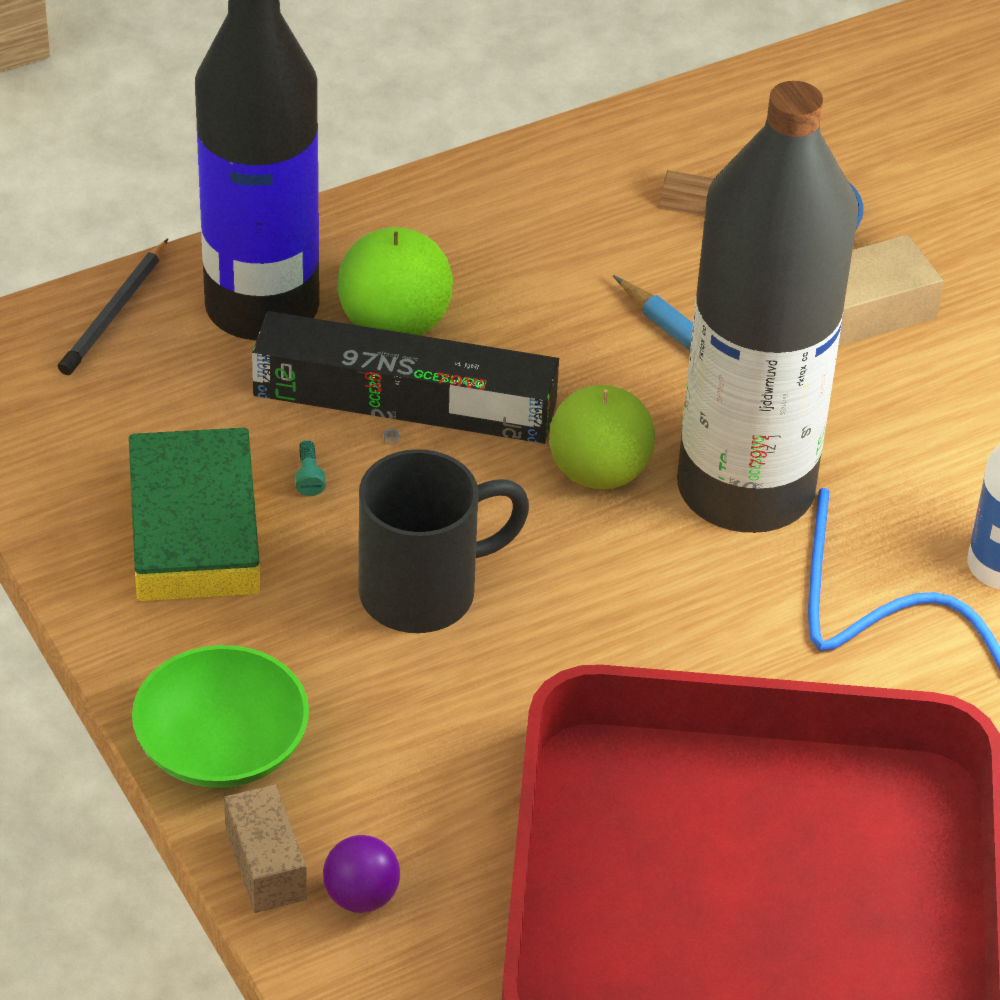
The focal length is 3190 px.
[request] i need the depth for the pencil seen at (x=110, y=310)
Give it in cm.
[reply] about 209 cm
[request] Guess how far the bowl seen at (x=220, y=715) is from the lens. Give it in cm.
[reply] about 186 cm
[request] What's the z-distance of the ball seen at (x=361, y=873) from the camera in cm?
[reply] about 174 cm
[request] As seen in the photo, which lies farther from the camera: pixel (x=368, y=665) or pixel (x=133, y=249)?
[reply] pixel (x=133, y=249)
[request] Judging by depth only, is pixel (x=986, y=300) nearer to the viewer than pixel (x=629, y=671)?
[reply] no
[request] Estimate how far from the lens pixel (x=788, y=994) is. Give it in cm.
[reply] about 174 cm
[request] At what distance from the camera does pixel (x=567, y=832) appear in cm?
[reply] about 181 cm
